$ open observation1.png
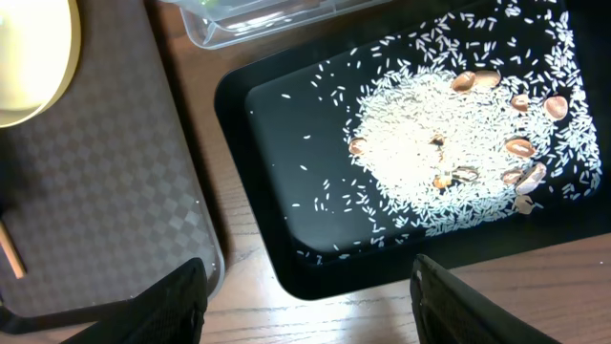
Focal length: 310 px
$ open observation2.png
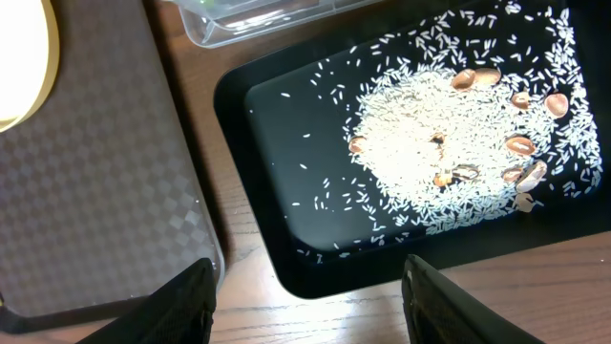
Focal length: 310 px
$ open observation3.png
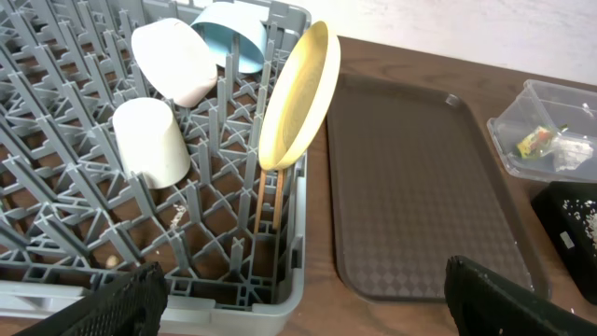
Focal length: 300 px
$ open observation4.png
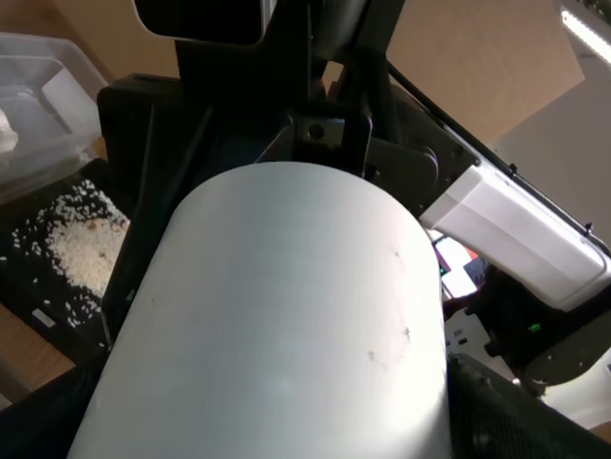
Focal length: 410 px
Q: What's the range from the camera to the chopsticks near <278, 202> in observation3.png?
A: Estimated at 38.9 centimetres.
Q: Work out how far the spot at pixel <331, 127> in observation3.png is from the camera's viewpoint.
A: 50.0 centimetres, roughly.
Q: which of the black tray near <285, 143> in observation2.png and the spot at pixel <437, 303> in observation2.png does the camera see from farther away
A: The black tray near <285, 143> in observation2.png is deeper.
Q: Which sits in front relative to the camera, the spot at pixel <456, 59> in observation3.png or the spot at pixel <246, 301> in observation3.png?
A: The spot at pixel <246, 301> in observation3.png, it seems.
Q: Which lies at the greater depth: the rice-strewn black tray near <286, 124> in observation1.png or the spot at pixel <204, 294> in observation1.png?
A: Probably the rice-strewn black tray near <286, 124> in observation1.png.
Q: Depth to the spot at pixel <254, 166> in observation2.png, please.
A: Around 25.8 centimetres.
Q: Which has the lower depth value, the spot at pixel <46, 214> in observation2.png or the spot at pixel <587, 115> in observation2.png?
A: I'd say the spot at pixel <587, 115> in observation2.png.
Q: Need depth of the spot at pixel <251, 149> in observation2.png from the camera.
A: I'd estimate 26.1 centimetres.
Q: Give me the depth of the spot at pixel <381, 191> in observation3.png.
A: Its depth is about 45.1 centimetres.
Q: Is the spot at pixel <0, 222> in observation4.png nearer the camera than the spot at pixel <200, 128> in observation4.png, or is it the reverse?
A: The nearer one is the spot at pixel <200, 128> in observation4.png.
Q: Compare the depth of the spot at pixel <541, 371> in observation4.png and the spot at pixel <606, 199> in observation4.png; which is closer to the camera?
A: The spot at pixel <541, 371> in observation4.png is closer to the camera.
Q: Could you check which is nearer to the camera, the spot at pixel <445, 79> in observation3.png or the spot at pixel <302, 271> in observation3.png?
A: Closer: the spot at pixel <302, 271> in observation3.png
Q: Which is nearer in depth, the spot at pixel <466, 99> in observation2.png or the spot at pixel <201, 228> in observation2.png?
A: The spot at pixel <466, 99> in observation2.png, it seems.
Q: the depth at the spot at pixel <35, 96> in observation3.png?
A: Estimated at 36.0 centimetres.
